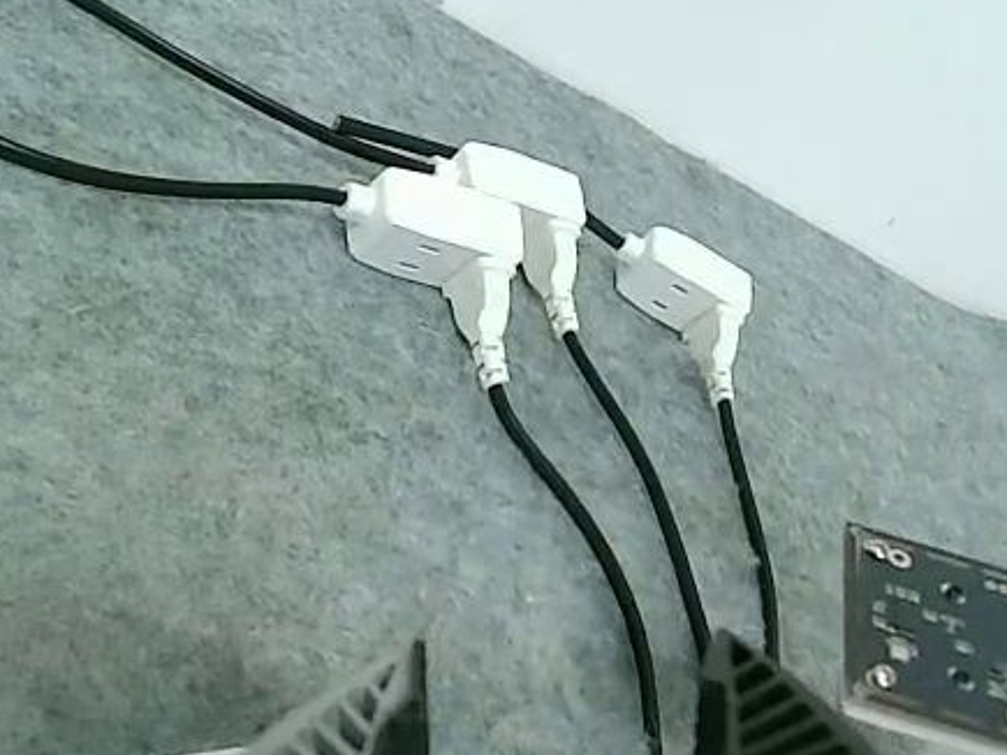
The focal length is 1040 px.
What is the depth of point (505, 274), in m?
0.326
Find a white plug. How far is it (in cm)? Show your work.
Position in the image: (674, 281)
Edge pixels: (669, 326), (738, 268)
Apparent size = sqrt((738 - 669)**2 + (326 - 268)**2) = 90 px
Physical size ~ 3.5 cm
Depth = focal length * physical size / apparent size = 1040 * 3.5 / 90 = 40.4 cm
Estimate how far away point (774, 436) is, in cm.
43.5
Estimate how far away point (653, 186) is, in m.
0.499
